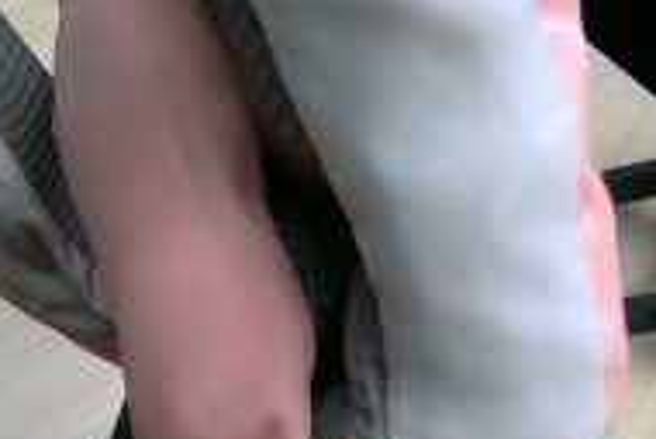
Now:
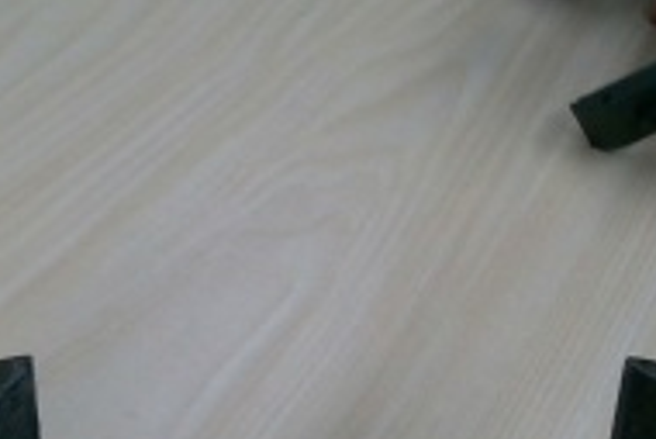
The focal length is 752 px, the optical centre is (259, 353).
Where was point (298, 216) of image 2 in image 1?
hidden
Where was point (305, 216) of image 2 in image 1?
hidden
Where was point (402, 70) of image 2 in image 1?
hidden
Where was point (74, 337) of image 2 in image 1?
hidden
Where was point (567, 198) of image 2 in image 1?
hidden
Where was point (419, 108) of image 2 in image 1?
hidden
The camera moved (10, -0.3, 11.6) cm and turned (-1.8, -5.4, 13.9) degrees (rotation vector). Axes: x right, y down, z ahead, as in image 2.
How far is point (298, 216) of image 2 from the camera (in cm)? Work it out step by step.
Same point in image 1: hidden, so can't triangulate
Depth by eye ≈ 23.8 cm
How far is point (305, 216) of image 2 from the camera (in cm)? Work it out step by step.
Same point in image 1: hidden, so can't triangulate
Depth by eye ≈ 23.8 cm
